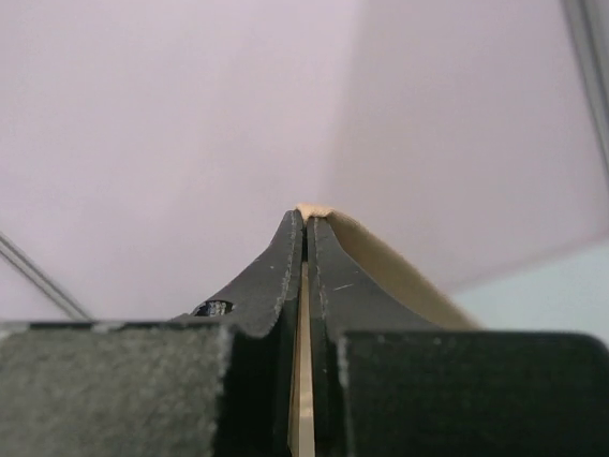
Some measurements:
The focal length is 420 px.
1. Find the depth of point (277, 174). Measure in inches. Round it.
About 31 in.
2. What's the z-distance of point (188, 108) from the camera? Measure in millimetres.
I'd estimate 739 mm.
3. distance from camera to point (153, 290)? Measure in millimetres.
945 mm from the camera.
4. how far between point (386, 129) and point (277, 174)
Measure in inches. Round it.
roughly 8 in
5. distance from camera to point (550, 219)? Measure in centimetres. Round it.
Point (550, 219) sits about 80 cm away.
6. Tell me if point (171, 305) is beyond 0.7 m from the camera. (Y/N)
Y
